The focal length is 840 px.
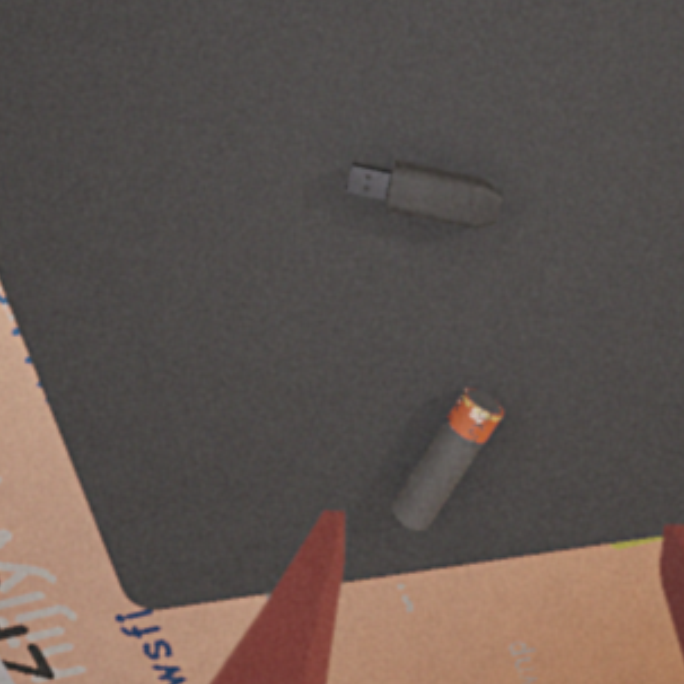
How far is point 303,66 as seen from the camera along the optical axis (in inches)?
9.52

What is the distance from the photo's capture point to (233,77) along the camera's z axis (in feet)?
0.806

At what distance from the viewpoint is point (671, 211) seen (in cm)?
24.4

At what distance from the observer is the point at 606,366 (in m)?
0.267

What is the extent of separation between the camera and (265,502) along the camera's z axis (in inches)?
11.96

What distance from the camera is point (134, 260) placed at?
27.3 centimetres

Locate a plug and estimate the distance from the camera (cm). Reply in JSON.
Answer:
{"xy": [430, 193], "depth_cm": 24.0}

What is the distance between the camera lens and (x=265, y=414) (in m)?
0.290

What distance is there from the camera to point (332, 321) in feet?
0.895

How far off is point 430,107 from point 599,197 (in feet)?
0.189

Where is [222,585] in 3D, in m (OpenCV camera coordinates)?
(-0.043, 0.088, 0.321)

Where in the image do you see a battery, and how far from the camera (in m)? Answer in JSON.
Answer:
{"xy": [448, 459], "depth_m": 0.271}

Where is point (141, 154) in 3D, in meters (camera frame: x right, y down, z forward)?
(-0.060, -0.057, 0.259)
